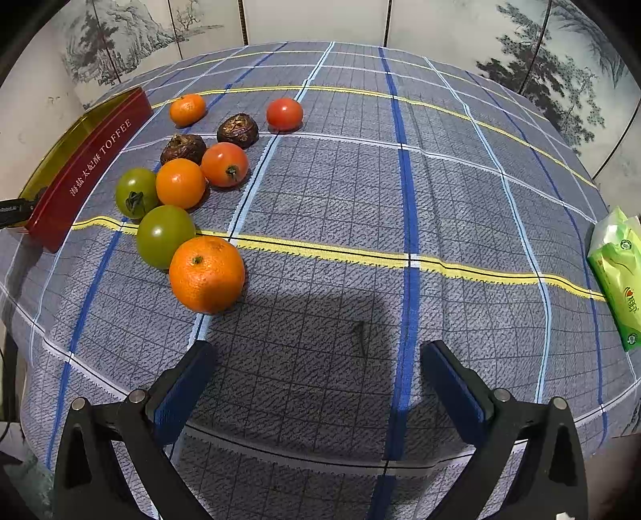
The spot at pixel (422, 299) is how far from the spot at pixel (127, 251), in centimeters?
They're about 19cm apart.

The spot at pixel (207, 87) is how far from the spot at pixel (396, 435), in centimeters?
They're about 43cm apart.

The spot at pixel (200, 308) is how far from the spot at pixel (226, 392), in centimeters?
They're about 4cm apart.

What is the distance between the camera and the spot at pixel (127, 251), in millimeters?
Roughly 137mm.

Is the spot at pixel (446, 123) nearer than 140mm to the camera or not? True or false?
False

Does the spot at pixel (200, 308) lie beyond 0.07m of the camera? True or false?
True

